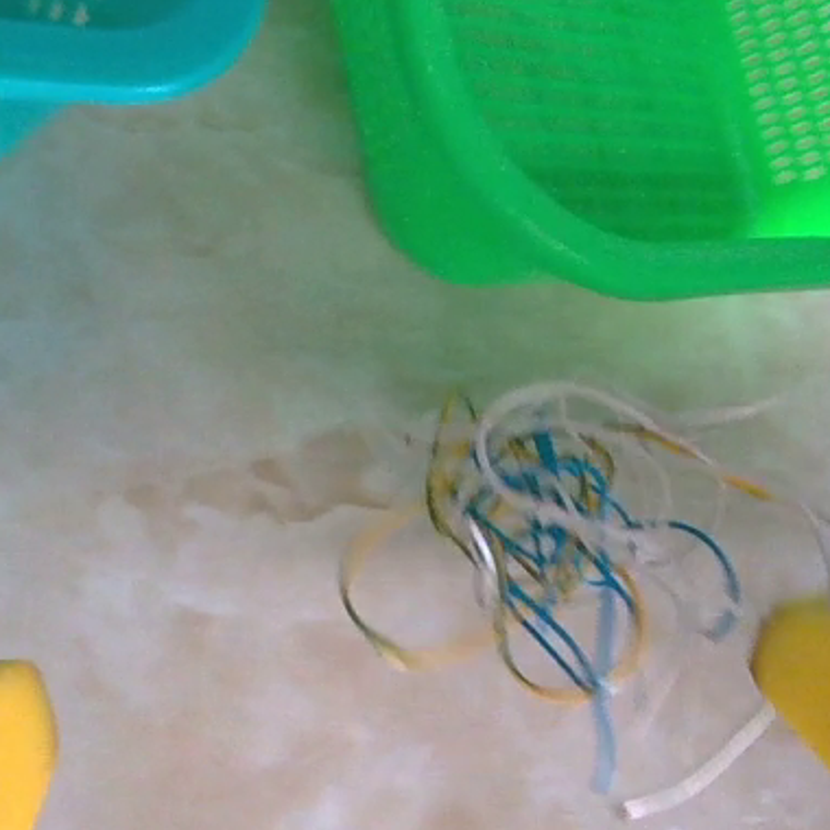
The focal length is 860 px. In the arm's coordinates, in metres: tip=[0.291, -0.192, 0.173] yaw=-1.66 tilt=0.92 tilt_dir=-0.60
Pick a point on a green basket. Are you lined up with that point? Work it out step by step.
Green basket: at (647, 84)
Spot straight below the gripper: (134, 686)
Error right in the image ≈ 0.185 m
Error up in the image ≈ 0.249 m
Image right, in the arm's axes = (cos(yaw), sin(yaw)) = (cos(-1.66), sin(-1.66)) = (-0.089, -0.996)
Image up, in the arm's axes = (-sin(yaw), cos(yaw)) = (0.996, -0.089)
Move = error right * image right + error up * image up = 0.185 * (-0.089, -0.996) + 0.249 * (0.996, -0.089) = (0.232, -0.206) m
Target = tip + move = (0.291, -0.192) + (0.232, -0.206) = (0.523, -0.398) m
Length of the move = sqrt(0.232^2 + (-0.206)^2) = 0.310 m
Lined up (within 0.02 m)? 0.310 >= 0.02, so no
